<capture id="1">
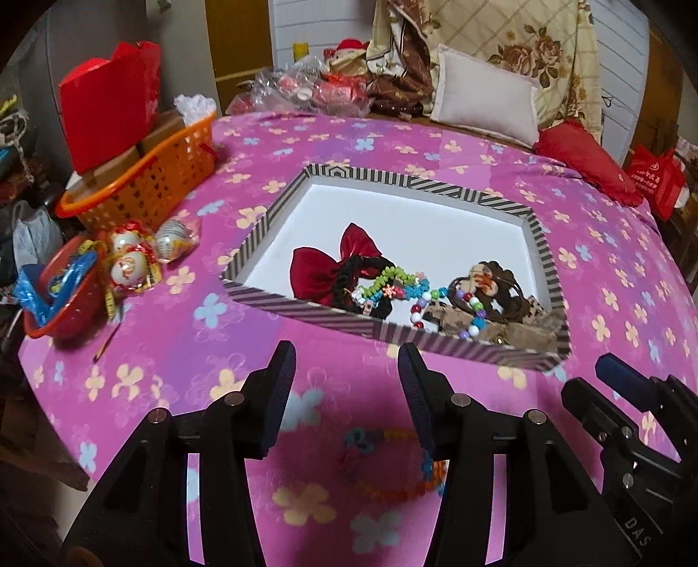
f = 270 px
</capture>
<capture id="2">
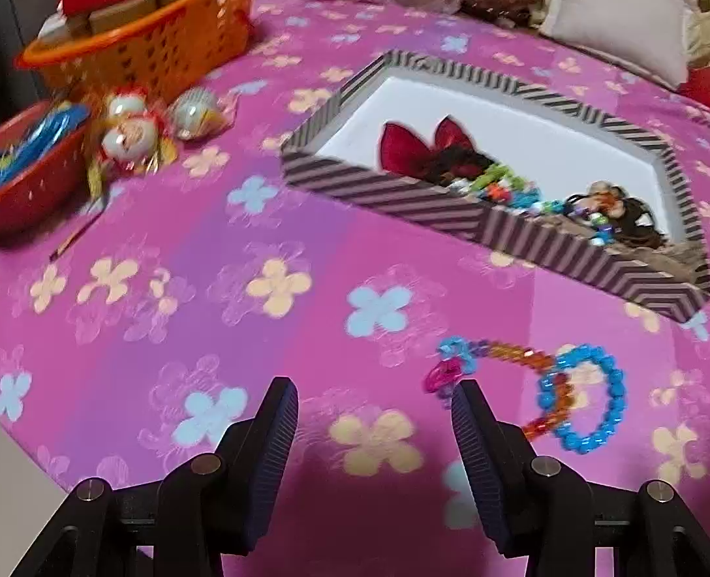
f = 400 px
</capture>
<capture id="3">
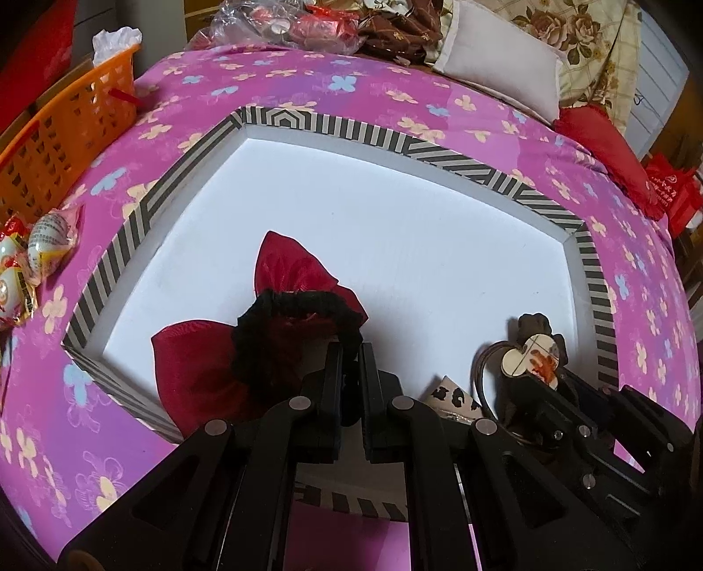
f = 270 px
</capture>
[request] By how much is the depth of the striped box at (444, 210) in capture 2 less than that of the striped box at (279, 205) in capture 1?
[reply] 5.7 cm
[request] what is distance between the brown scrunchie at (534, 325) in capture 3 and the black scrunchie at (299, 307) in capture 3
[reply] roughly 13.5 cm
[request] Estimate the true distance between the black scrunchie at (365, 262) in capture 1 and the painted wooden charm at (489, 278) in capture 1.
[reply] roughly 12.1 cm
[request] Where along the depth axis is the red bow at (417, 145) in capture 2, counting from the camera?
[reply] roughly 27.2 cm
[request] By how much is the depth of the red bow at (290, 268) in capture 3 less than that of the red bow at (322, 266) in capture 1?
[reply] 9.6 cm
